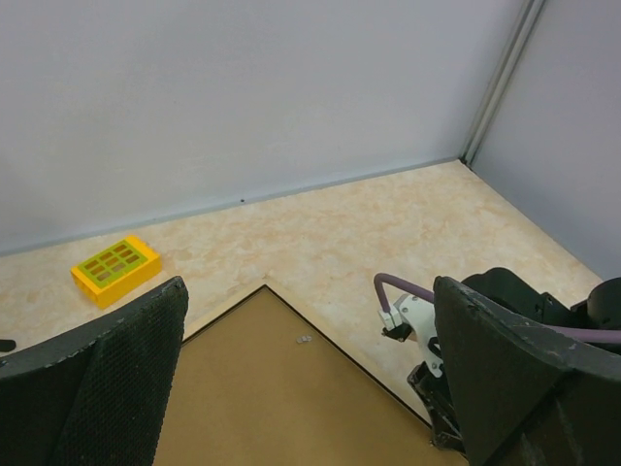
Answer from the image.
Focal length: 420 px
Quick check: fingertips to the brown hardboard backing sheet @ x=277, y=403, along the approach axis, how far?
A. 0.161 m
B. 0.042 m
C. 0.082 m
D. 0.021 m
C. 0.082 m
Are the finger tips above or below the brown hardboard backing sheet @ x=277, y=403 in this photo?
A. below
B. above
B. above
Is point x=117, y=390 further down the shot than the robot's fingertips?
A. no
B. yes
B. yes
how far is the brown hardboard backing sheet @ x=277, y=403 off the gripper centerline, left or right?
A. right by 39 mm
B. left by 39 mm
B. left by 39 mm
